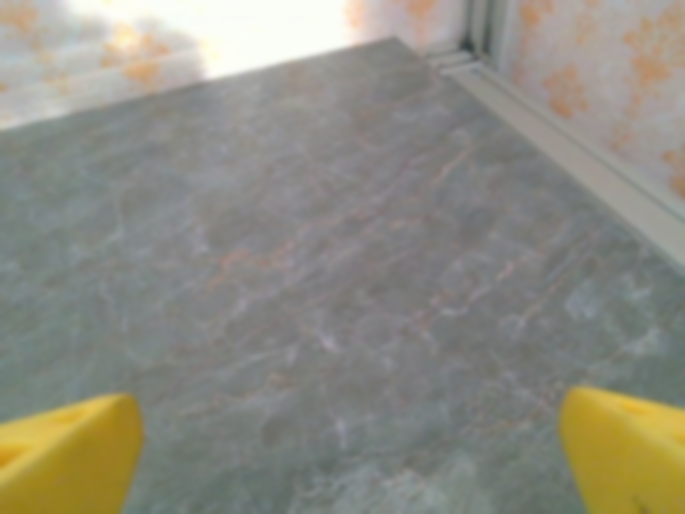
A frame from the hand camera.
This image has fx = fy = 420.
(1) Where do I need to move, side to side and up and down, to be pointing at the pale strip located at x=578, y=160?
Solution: Right: 6.4 in, up: 0.1 in.
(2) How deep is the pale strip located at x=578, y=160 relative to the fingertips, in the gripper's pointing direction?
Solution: Approx. 8.8 in.
